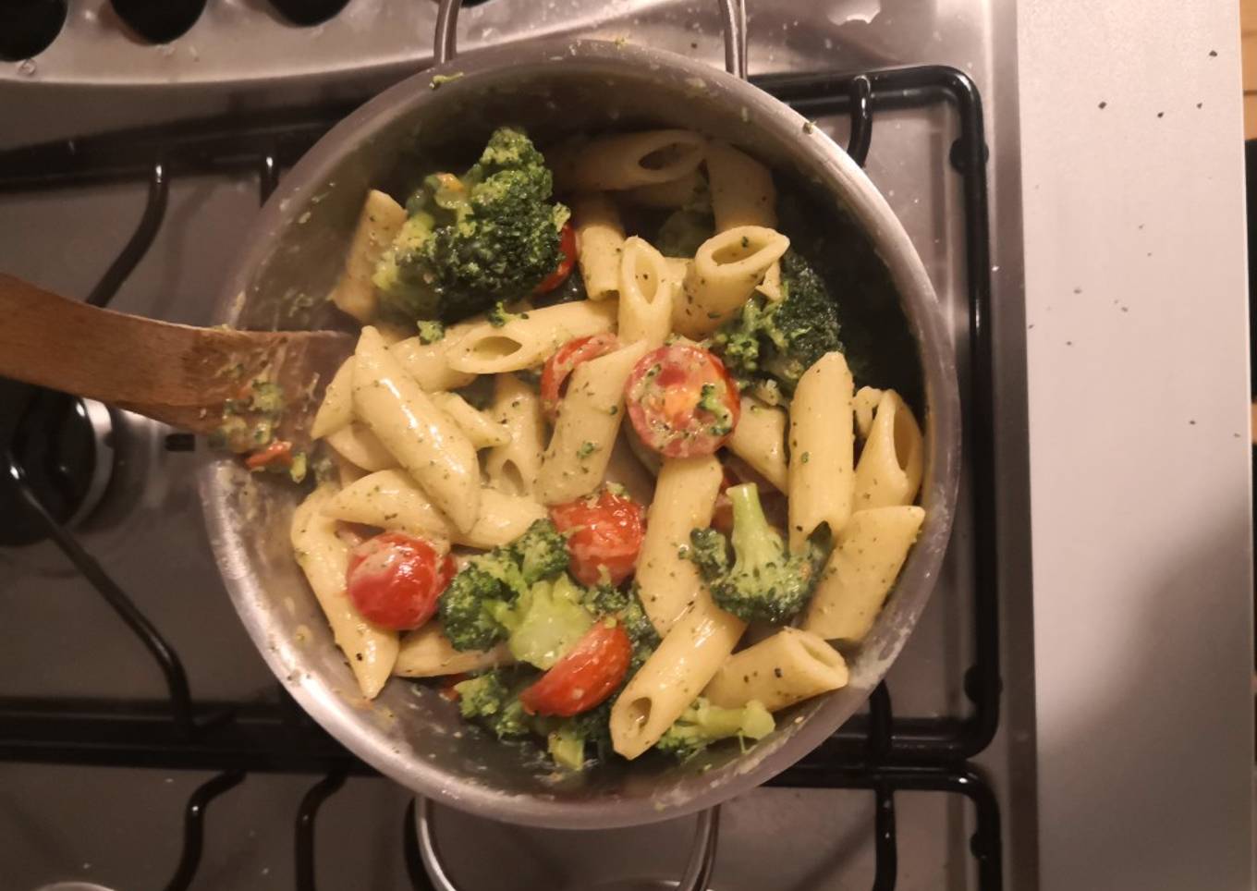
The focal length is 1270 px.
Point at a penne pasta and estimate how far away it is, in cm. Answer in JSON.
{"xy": [429, 518], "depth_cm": 33.3}
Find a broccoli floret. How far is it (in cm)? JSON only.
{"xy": [475, 235], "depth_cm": 32.1}
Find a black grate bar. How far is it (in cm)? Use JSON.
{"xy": [123, 612], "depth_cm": 35.6}
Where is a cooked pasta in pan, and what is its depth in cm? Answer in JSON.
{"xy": [603, 450], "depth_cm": 33.0}
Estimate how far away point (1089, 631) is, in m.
0.314
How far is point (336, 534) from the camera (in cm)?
34.2
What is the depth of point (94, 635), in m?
0.399
